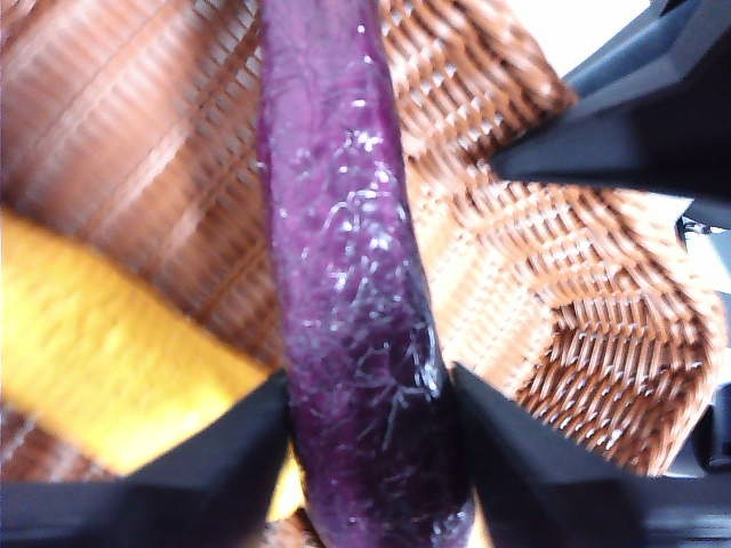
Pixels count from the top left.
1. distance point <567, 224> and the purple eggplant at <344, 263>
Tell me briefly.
~0.133m
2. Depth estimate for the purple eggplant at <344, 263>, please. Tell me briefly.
The purple eggplant at <344, 263> sits about 0.100m away.
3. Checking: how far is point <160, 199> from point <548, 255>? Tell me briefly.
Around 0.153m.
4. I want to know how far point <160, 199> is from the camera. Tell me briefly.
Depth: 0.170m.
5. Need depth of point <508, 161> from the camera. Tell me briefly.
Depth: 0.166m.
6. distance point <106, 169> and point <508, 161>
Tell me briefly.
roughly 0.127m
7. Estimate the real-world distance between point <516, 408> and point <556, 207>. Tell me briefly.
Close to 0.121m.
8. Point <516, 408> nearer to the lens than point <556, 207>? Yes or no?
Yes.
